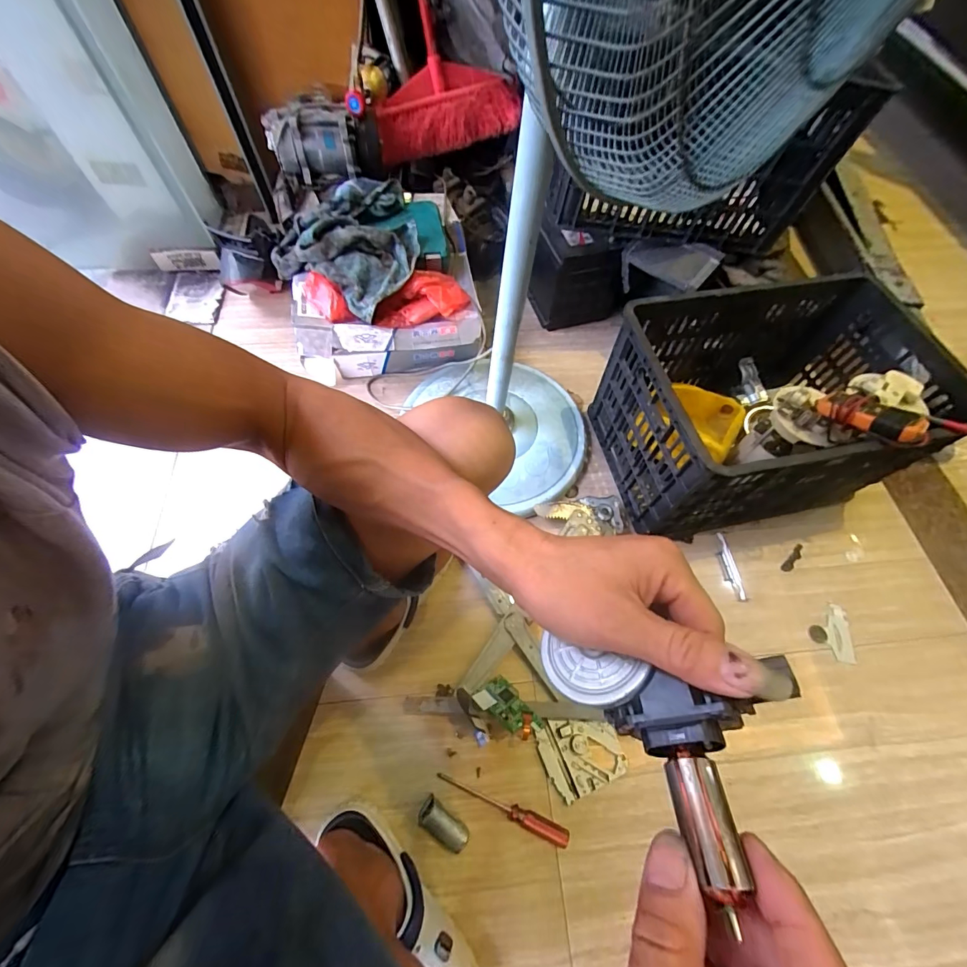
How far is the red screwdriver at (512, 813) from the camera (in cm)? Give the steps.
Edge pixels: (438, 772), (569, 841)
Real size across the line of sight: about 21.5 cm
Apparent size = sqrt((569 - 438)^2 + (841 - 772)^2) = 148 px
Focal length: about 420 px
Depth = focal length * real size / apparent size = 420 * 21.5 / 148 = 61.0 cm
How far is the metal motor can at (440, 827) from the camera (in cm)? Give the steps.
Edge pixels: (421, 805), (465, 847)
Real size across the line of sight: about 8.5 cm
Apparent size = sqrt((465 - 421)^2 + (847 - 805)^2) = 61 px
Depth = focal length * real size / apparent size = 420 * 8.5 / 61 = 58.5 cm
